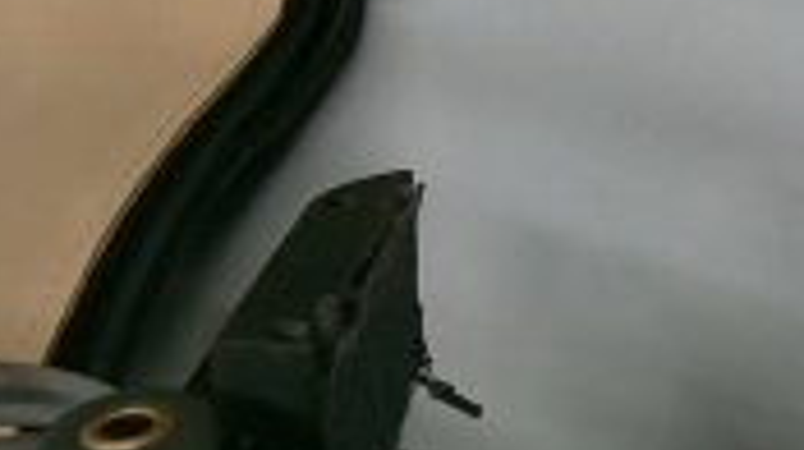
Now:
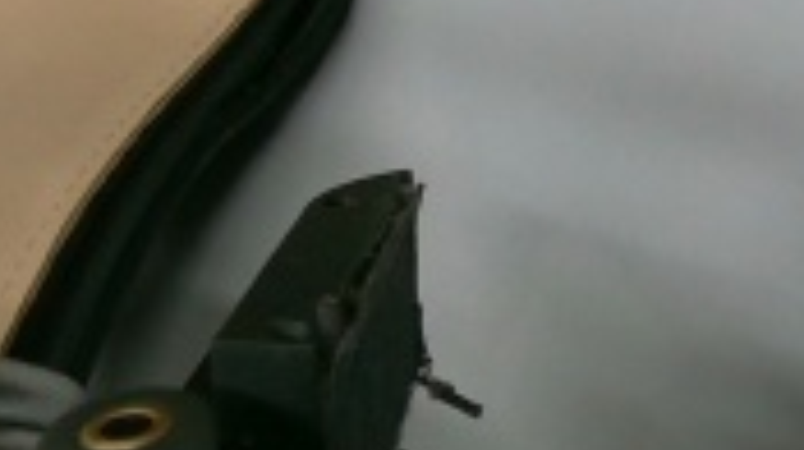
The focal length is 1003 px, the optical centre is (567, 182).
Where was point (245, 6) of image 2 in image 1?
[262, 34]
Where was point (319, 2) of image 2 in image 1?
[330, 29]
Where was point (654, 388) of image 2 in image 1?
[651, 399]
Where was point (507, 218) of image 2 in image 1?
[511, 237]
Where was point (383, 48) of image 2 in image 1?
[391, 73]
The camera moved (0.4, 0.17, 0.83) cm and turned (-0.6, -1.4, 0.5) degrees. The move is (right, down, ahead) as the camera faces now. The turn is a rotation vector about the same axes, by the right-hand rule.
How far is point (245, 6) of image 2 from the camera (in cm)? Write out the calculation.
In image 1: (262, 34)
Lens distortion: small
Without the rotation = (262, 34) rotated by (0.6, 1.4, -0.5) degrees = (287, 27)
Parallax in x = 287 − 245 = 42 px
Pixels from centre = 287 − 567 = -280 px
Depth = (focal length × move right − pixels from centre × move ahead) ÷ parallax = (1003 × 0.4 − (-280) × 0.83) ÷ 42 = (401.2 − (-232.4)) ÷ 42 = 633.6 ÷ 42 = 15.1 cm
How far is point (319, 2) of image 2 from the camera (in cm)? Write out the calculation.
In image 1: (330, 29)
Lens distortion: small
Without the rotation = (330, 29) rotated by (0.6, 1.4, -0.5) degrees = (354, 21)
Parallax in x = 354 − 319 = 35 px
Pixels from centre = 354 − 567 = -213 px
Depth = (focal length × move right − pixels from centre × move ahead) ÷ parallax = (1003 × 0.4 − (-213) × 0.83) ÷ 35 = (401.2 − (-176.79)) ÷ 35 = 577.99 ÷ 35 = 16.5 cm
